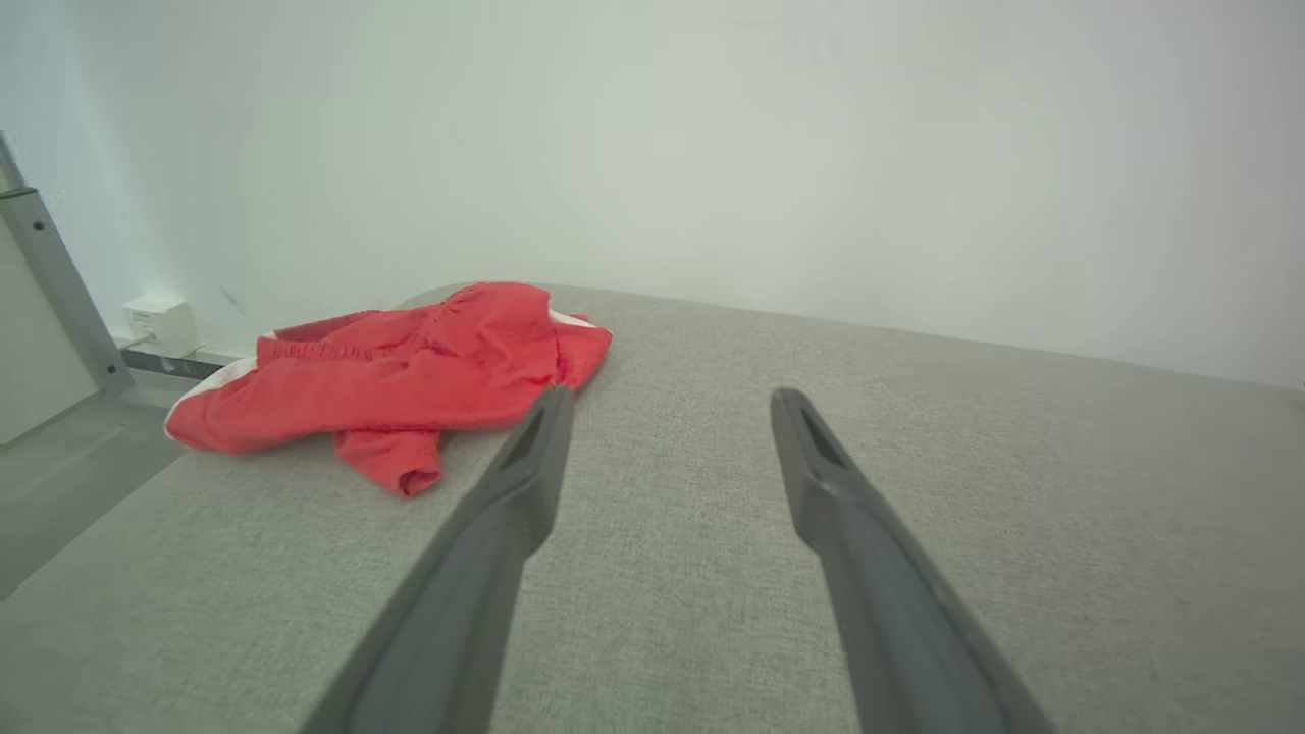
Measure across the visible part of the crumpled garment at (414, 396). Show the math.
Actual span: about 25.4 cm
Edges: (193, 448), (607, 351)
Span in the image = sqrt((607 - 193)^2 + (448 - 351)^2) = 425 px
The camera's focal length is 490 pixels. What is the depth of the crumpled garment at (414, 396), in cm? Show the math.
Distance = focal length * actual span / span in the image = 490 * 25.4 / 425 = 29.3 cm
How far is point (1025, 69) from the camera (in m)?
0.500
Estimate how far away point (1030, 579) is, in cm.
22.4
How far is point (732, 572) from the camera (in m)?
0.223
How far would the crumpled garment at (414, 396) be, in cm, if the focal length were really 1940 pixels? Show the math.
Distance = focal length * actual span / span in the image = 1940 * 25.4 / 425 = 115.9 cm
